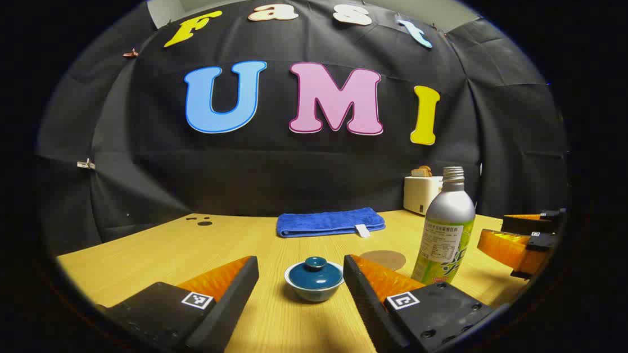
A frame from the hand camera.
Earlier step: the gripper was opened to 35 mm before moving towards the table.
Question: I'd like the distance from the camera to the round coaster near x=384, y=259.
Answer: 294 mm

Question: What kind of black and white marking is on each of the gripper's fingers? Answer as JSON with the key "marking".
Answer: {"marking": "square marker tag"}

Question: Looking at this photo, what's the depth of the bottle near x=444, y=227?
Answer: 134 mm

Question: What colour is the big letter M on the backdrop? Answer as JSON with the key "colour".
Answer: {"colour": "pink"}

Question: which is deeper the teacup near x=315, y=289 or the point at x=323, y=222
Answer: The point at x=323, y=222

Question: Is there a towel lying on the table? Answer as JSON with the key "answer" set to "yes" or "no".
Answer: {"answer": "yes"}

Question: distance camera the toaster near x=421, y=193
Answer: 619 mm

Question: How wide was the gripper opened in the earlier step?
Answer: The gripper was opened to 35 mm.

